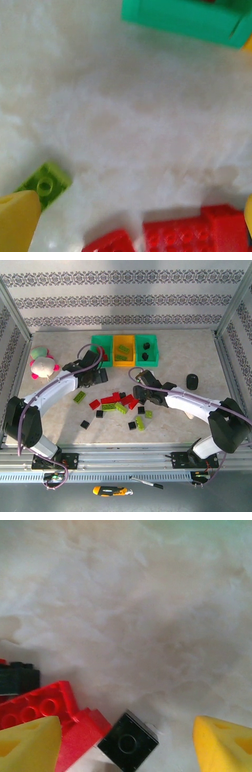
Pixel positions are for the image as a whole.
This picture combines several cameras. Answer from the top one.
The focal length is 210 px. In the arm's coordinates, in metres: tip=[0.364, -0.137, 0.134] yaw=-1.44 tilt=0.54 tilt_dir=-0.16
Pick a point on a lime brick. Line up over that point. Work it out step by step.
Lime brick: at (44, 183)
Going straight down, the gripper lands at: (121, 168)
Offset right in the picture ≈ -0.070 m
Offset up in the picture ≈ -0.011 m
Picture right, in the arm's axes = (cos(yaw), sin(yaw)) = (cos(-1.44), sin(-1.44)) = (0.130, -0.991)
Picture up, in the arm's axes = (-sin(yaw), cos(yaw)) = (0.991, 0.130)
Move = offset right × picture right + offset up × picture up = -0.070 × (0.130, -0.991) + (-0.011) × (0.991, 0.130) = (-0.020, 0.068) m
New position = tip + move = (0.364, -0.137) + (-0.020, 0.068) = (0.344, -0.069) m
Distance to move = √((-0.020)² + 0.068²) = 0.071 m
Lined up before the move (within 0.02 m)? 0.071 ≥ 0.02, so no
